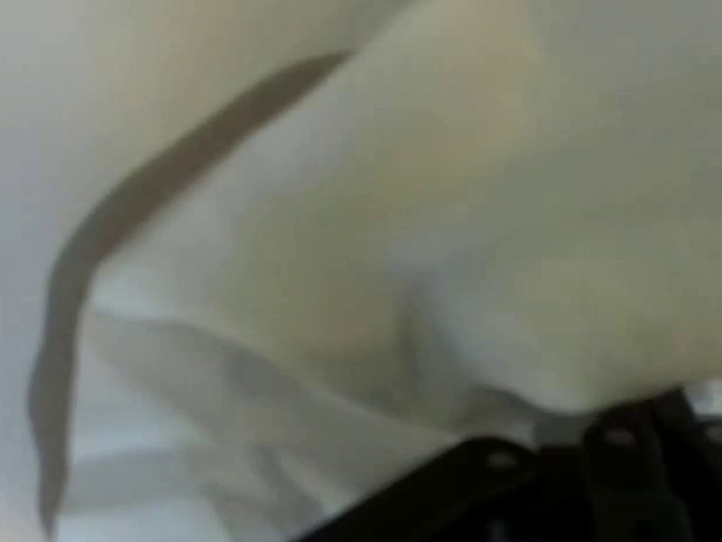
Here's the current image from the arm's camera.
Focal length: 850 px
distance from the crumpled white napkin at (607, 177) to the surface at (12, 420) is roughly 11.0 cm
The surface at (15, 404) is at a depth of 15.5 cm.
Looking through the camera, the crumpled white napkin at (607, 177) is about 13.6 cm away.
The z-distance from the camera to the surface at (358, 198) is 14.3 cm.
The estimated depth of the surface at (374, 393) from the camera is 15.0 cm.
